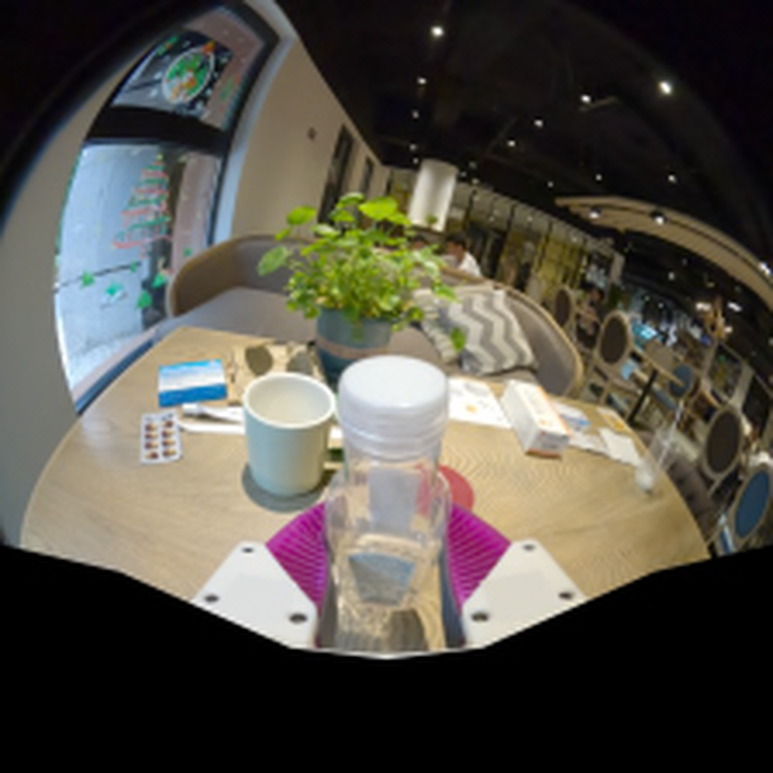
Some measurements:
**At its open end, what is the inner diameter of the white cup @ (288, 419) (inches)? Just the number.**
3

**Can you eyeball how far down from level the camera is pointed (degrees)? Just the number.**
30

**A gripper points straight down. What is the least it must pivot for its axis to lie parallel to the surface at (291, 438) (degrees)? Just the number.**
2

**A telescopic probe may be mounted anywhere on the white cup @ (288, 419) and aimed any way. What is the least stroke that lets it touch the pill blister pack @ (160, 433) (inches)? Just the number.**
4

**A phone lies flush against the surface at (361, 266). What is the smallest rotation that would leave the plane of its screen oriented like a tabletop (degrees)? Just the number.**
45

